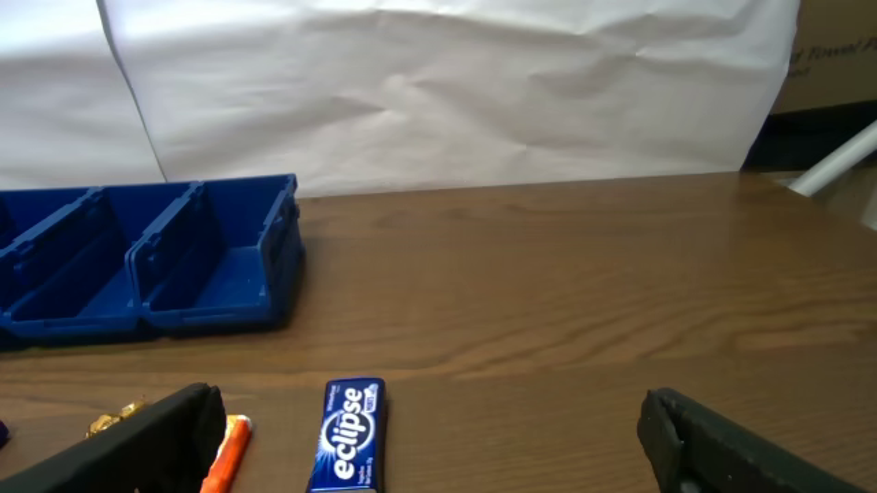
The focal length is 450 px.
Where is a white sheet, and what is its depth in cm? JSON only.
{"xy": [413, 96], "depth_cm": 53.6}
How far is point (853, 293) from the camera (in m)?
0.400
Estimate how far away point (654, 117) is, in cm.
58.5
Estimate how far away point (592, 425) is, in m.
0.288
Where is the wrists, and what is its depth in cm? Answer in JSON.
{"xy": [162, 441], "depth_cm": 7.6}
